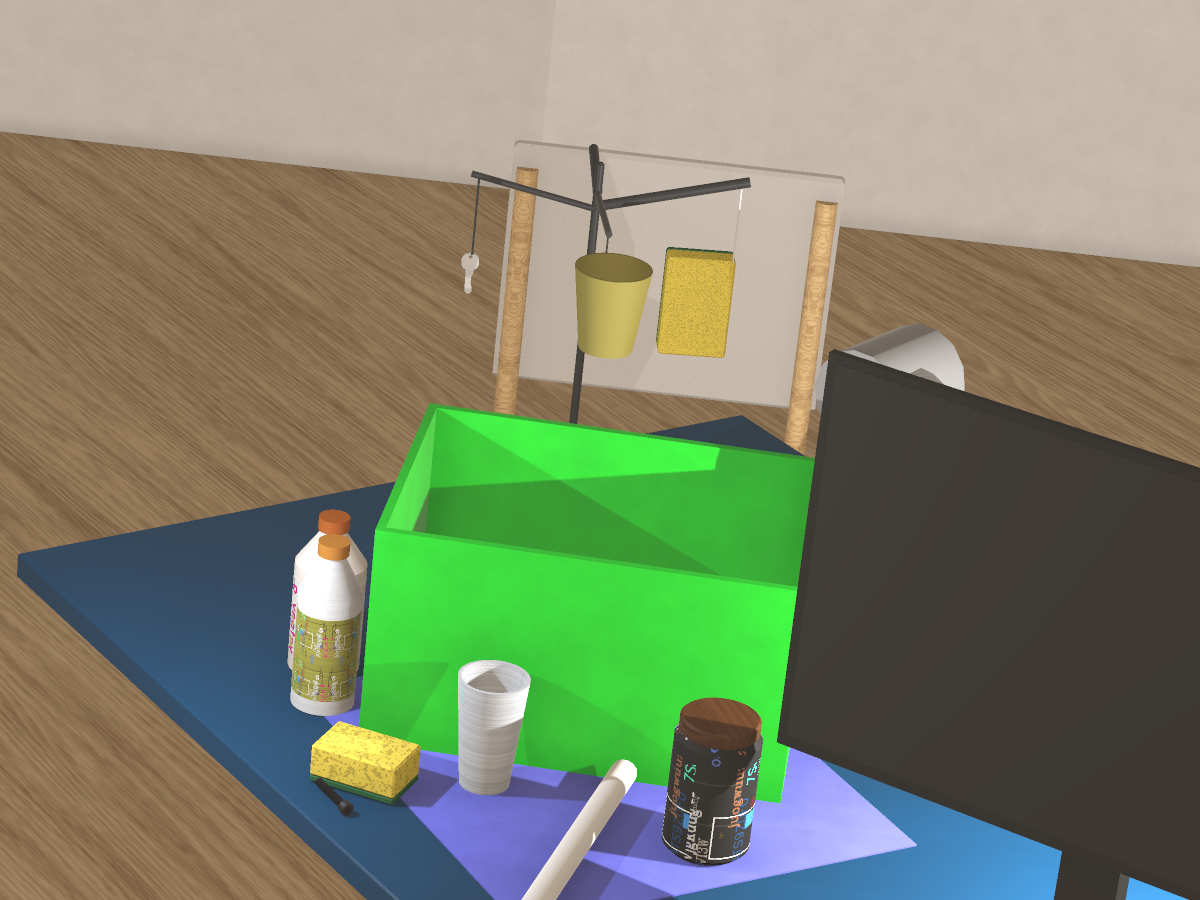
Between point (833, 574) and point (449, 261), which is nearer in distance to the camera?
point (833, 574)

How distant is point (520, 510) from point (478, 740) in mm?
369

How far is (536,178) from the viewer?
4.733 meters

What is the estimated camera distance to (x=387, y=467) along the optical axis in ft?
19.118

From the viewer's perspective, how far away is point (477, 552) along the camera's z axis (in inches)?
134.69

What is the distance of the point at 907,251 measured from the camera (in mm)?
6913

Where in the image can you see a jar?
[712,781]

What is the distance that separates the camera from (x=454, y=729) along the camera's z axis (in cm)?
349.8

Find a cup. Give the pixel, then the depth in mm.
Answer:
[610,302], 3731 mm

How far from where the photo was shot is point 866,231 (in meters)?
6.987

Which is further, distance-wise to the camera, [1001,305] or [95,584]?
[1001,305]

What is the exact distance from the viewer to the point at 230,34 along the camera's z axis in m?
6.912

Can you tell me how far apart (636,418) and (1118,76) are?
4.347ft

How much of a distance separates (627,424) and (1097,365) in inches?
36.61

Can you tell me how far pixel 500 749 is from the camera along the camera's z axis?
342.3 centimetres

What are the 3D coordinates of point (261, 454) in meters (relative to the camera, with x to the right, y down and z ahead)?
(-0.526, 0.007, 5.825)

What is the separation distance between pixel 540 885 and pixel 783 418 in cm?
294.6

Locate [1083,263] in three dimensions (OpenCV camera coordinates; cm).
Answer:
(89.6, -34.6, 694.7)

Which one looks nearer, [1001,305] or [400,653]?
[400,653]
